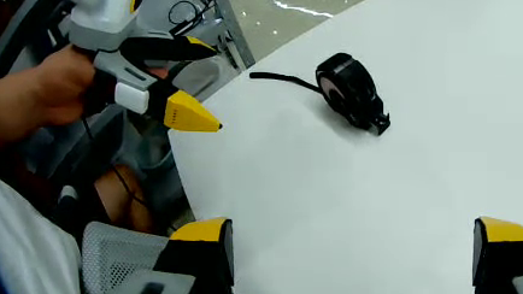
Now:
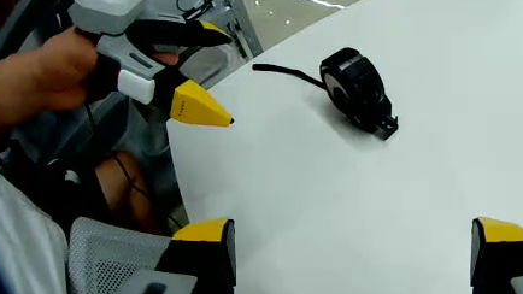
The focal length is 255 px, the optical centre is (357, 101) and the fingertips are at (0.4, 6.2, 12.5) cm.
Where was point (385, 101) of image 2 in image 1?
[376, 100]
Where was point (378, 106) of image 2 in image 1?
[371, 104]
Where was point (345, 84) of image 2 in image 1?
[340, 86]
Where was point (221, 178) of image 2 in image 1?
[219, 182]
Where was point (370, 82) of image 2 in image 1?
[363, 82]
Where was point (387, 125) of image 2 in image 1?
[380, 122]
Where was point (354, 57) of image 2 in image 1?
[347, 60]
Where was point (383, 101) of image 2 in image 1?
[375, 100]
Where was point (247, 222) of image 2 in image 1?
[246, 224]
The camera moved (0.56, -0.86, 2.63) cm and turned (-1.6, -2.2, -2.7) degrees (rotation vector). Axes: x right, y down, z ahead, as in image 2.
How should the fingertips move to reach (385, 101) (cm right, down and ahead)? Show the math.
Same point in image 1: (376, 100)
Lens distortion: small
With the camera's turn undone = (376, 100) rotated by (1.6, 2.2, 2.7) degrees = (386, 94)
Parallax in y = 94 - 101 = -7 px, too small to triangulate
Estimated depth ~ 29.5 cm
Right of the camera = (x - centre x) * depth / focal length = (385 - 357) * 29.5 / 255 = 3.2 cm
Down from the camera = (y - centre y) * depth / focal length = (101 - 101) * 29.5 / 255 = 0.0 cm
Offset = (right, down, depth) - fingertips = (3.2, 0.0, 29.5) - (0.4, 6.2, 12.5) = (2.8, -6.2, 17.0) cm
Would closing now pinch that exact spot? no
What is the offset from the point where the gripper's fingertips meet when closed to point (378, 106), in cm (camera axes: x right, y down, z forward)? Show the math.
Same point in image 1: (371, 104)
Lens distortion: small
With the camera's turn undone = (371, 104) rotated by (1.6, 2.2, 2.7) degrees = (381, 98)
Parallax in y = 98 - 106 = -8 px, too small to triangulate
Estimated depth ~ 29.1 cm
Right of the camera = (x - centre x) * depth / focal length = (378 - 357) * 29.1 / 255 = 2.4 cm
Down from the camera = (y - centre y) * depth / focal length = (106 - 101) * 29.1 / 255 = 0.6 cm
Offset = (right, down, depth) - fingertips = (2.4, 0.6, 29.1) - (0.4, 6.2, 12.5) = (2.0, -5.6, 16.6) cm
Would closing now pinch that exact spot? no
